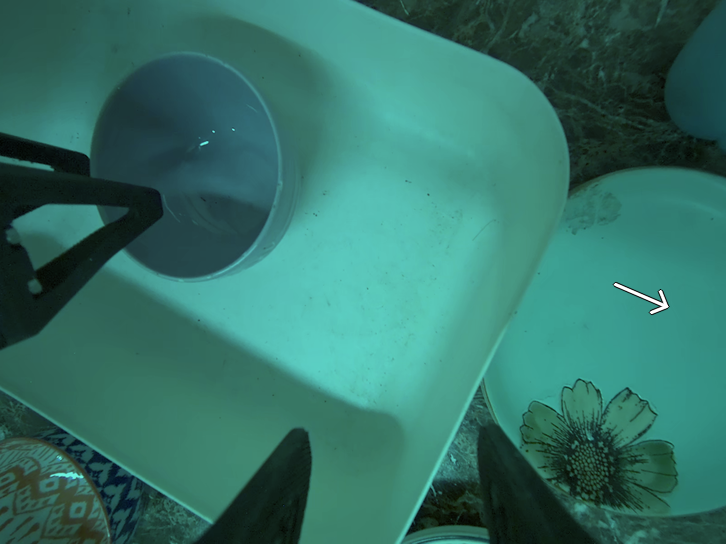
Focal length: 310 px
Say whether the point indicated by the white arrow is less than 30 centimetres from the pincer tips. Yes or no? yes
